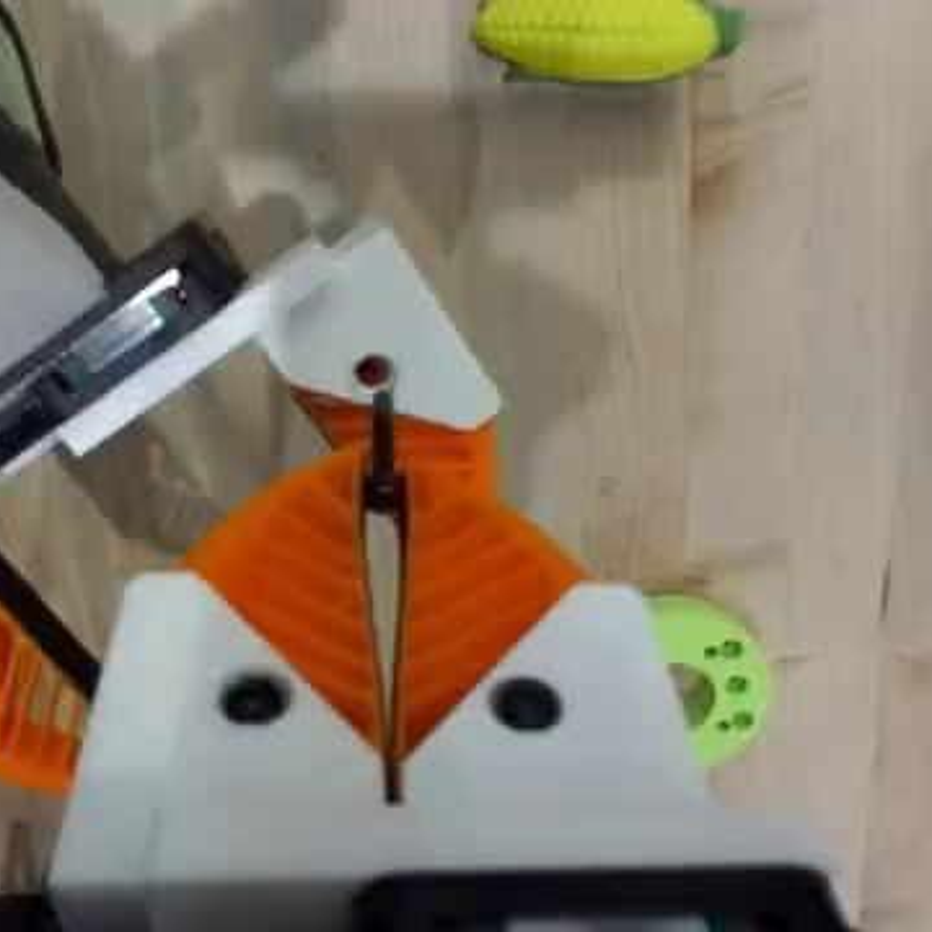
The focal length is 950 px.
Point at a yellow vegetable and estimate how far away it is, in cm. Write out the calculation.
Position in the image: (573, 40)
Opposite edges: (477, 41), (736, 41)
Span in the image = 736 − 477 = 259 px
Physical span ≈ 9.2 cm
Distance from the camera = focal length × physical span ÷ span in the image = 950 × 9.2 ÷ 259 = 33.7 cm
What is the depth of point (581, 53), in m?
0.336
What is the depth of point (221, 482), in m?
0.423
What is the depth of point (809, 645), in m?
0.444
